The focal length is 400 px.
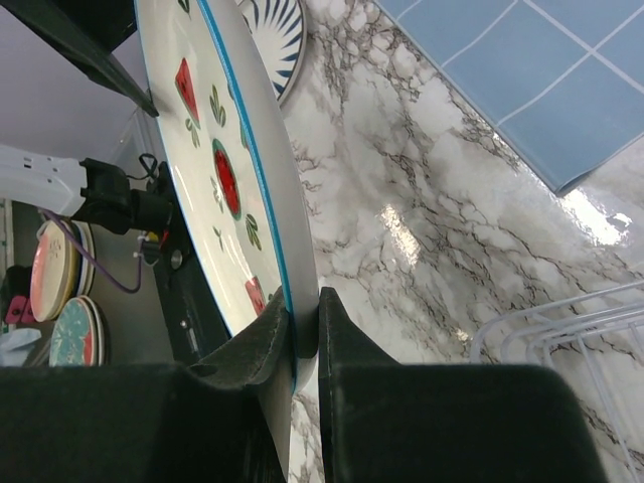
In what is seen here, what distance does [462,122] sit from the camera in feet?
1.137

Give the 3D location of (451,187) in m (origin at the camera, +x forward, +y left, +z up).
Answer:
(0.346, -0.111, 0.049)

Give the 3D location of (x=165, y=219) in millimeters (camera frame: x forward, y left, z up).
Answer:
(623, 252, 38)

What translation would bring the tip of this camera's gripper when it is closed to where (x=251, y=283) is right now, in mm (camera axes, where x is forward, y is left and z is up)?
(68, 34, -2)

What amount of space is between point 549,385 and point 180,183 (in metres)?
0.273

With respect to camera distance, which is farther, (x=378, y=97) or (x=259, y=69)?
(x=378, y=97)

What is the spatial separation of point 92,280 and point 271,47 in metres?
0.592

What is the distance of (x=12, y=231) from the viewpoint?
2043mm

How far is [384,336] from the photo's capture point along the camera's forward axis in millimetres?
369

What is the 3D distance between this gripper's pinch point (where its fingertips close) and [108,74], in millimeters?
184

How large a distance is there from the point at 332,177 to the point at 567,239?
0.237 m

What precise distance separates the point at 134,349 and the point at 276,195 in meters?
0.672

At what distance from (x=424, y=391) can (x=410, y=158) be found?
0.363 metres

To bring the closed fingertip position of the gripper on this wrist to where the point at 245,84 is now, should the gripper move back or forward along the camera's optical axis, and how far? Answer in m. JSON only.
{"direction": "back", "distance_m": 0.046}

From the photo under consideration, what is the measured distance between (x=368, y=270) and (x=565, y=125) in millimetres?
203

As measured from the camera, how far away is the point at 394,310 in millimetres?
367

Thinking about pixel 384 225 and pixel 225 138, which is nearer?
pixel 225 138

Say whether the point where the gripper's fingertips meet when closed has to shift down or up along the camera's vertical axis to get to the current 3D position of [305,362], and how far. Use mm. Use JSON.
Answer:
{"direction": "down", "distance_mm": 18}

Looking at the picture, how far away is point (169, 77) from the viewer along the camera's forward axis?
22.0 cm

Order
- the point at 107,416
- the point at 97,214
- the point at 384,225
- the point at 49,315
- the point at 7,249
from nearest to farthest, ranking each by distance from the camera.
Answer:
the point at 107,416, the point at 384,225, the point at 97,214, the point at 49,315, the point at 7,249

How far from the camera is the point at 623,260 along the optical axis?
10.27 inches

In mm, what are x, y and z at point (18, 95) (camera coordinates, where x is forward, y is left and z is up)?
(687, 539, 261)

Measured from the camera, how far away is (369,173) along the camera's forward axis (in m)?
0.404

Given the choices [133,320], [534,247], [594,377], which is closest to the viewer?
[594,377]

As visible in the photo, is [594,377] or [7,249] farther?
[7,249]

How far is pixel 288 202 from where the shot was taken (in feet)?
0.357

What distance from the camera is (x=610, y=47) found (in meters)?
0.279
